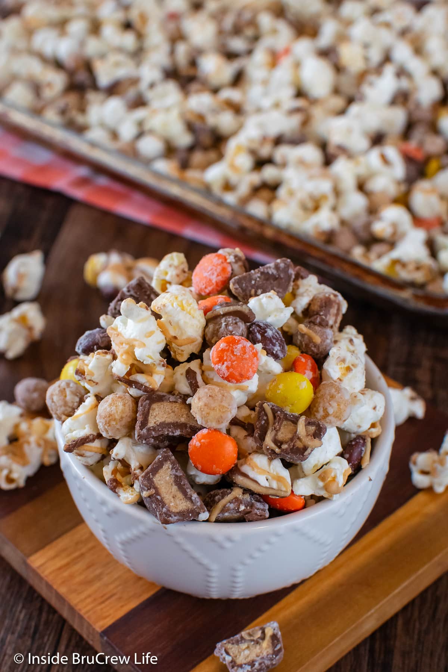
The z-distance from the camera to the white ceramic bowl at (233, 541) is 0.27 meters.
